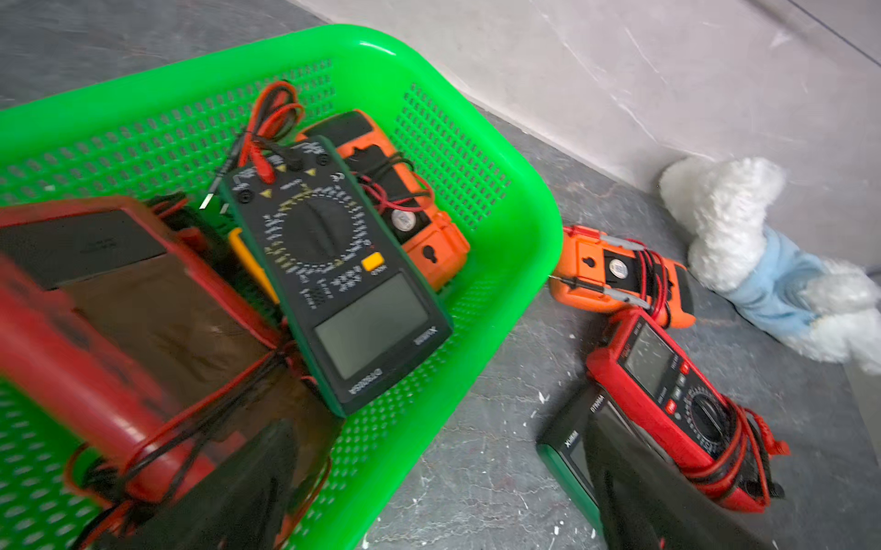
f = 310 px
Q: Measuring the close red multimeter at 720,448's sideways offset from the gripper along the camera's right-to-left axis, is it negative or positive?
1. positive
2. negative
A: 2
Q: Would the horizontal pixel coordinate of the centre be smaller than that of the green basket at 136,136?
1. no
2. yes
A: 1
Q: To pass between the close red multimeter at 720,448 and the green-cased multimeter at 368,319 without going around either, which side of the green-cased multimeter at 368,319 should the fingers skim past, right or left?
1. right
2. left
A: 1
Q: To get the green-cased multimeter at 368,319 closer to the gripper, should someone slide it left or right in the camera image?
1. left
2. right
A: 2
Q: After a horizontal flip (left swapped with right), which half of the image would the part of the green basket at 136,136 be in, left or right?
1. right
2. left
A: 1
